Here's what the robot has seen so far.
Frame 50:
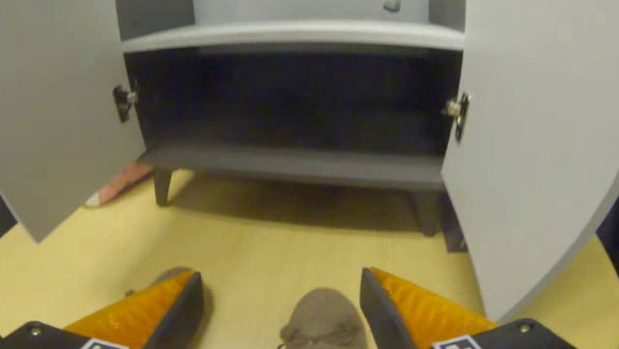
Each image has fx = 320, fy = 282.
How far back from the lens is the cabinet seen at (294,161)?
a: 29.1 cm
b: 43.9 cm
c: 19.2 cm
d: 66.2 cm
b
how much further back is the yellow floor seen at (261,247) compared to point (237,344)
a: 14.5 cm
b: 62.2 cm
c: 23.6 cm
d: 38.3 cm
a
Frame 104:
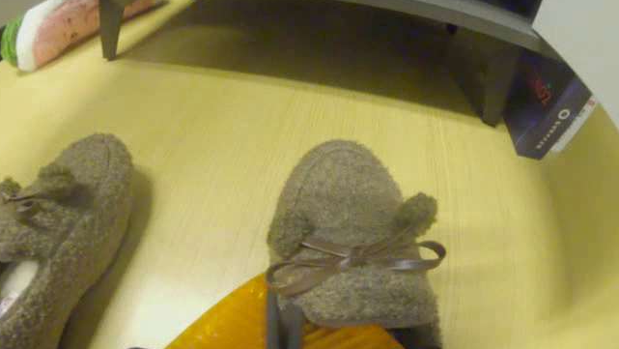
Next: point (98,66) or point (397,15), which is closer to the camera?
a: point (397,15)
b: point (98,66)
b
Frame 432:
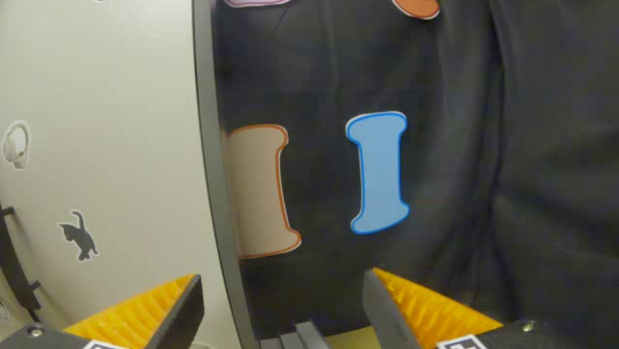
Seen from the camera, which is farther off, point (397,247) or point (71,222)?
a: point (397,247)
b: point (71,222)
a
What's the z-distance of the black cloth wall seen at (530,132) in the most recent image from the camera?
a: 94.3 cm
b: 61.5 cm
b
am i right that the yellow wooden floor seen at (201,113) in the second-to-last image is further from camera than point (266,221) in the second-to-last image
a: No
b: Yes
b
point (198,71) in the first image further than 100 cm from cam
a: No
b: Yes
a
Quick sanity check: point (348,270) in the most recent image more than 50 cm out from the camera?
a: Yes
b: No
a
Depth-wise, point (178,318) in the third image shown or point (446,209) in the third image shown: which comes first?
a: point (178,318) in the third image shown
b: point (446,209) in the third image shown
a
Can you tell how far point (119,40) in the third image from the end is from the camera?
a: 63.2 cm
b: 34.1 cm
b
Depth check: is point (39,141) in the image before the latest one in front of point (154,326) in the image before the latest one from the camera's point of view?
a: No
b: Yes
a
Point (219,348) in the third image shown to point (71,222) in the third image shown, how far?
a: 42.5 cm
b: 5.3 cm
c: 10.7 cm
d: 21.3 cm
d
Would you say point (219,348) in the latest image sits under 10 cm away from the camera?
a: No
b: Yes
a
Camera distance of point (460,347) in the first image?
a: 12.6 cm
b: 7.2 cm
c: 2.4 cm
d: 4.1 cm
b
